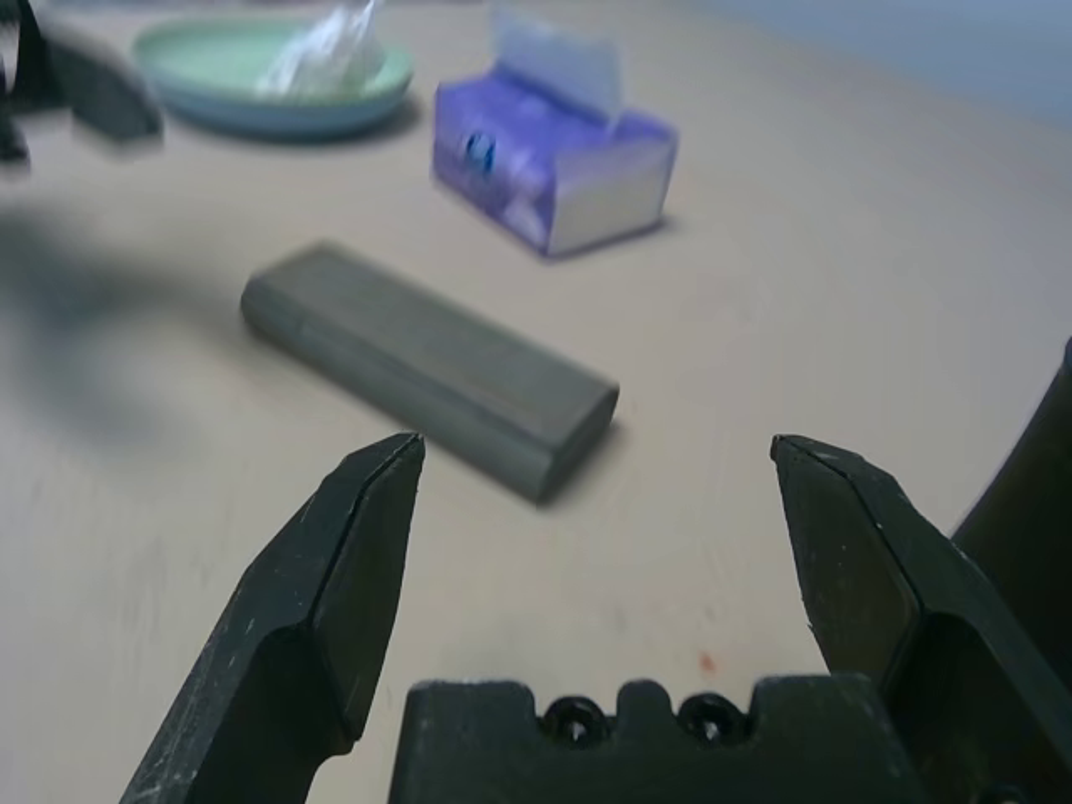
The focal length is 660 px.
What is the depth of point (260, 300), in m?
0.27
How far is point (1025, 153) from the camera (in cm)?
74.3
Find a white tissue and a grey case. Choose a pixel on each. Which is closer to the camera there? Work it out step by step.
White tissue: pixel (575, 67), depth ≈ 35.2 cm
Grey case: pixel (489, 394), depth ≈ 23.8 cm
Depths: 23.8 < 35.2
Answer: grey case
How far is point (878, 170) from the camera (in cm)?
60.6
